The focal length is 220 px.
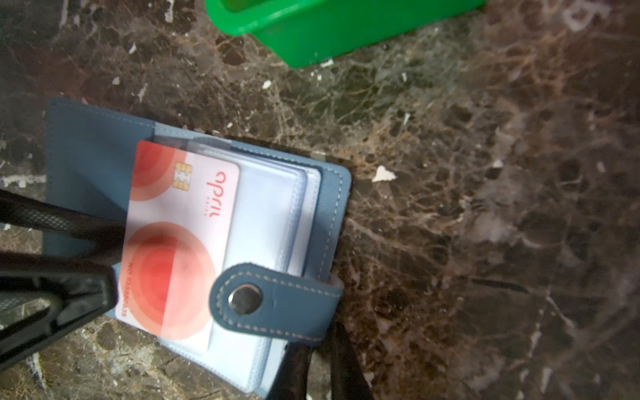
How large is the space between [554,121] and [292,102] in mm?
97

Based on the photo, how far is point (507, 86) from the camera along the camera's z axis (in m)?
0.08

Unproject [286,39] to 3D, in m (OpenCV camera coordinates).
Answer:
(-0.010, -0.052, 0.075)

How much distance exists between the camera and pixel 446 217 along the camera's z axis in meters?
0.09

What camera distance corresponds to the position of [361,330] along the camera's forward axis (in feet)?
0.31

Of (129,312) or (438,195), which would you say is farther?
(129,312)

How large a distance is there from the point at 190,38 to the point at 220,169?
73 millimetres

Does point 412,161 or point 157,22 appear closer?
point 412,161

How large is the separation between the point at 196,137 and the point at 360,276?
0.314 feet

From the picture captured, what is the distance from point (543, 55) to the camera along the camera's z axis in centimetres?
7.5

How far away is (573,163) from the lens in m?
0.07

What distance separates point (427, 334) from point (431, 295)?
15mm

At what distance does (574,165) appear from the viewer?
0.07 meters

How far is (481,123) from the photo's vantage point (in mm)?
82

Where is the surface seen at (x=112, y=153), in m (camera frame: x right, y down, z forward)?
(-0.107, -0.025, 0.117)

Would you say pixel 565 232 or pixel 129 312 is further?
pixel 129 312

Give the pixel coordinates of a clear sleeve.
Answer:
[270,215]

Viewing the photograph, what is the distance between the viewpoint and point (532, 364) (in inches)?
3.11
